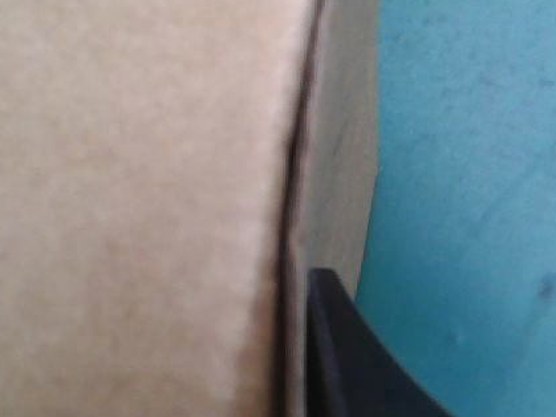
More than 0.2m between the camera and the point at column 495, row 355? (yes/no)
yes
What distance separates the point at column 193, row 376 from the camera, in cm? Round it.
8cm
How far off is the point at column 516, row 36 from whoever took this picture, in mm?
244mm
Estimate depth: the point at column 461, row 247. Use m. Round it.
0.24m
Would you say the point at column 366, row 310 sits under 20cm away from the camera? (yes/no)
no
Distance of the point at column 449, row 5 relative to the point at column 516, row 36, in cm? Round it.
3cm
